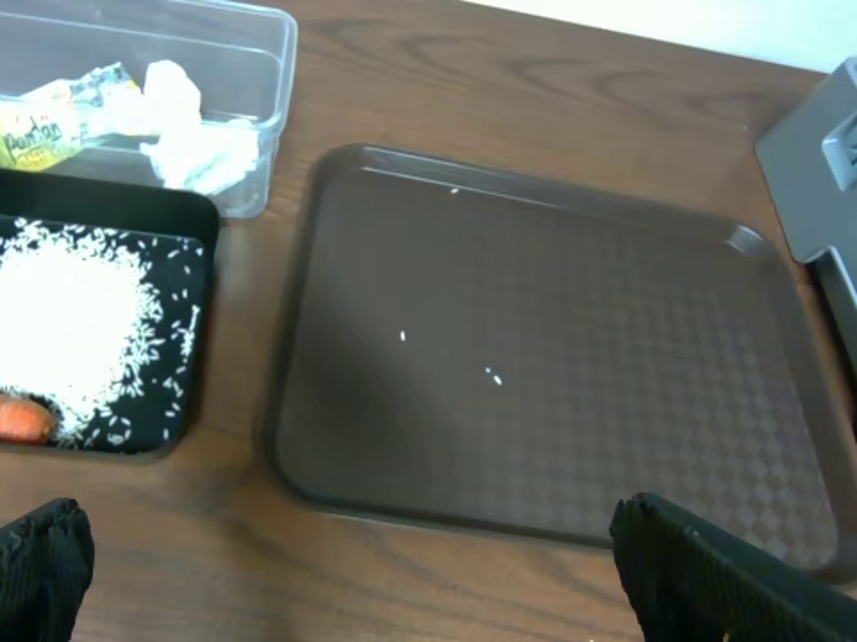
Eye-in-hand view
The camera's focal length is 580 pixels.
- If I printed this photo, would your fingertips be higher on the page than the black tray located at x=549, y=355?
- No.
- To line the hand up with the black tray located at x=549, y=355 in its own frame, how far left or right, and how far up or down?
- The in-plane displacement from the gripper axis to the black tray located at x=549, y=355 amounts to 14.4 centimeters to the right and 13.5 centimeters down.
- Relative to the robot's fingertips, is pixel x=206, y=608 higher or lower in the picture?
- In the picture, pixel x=206, y=608 appears lower than the robot's fingertips.
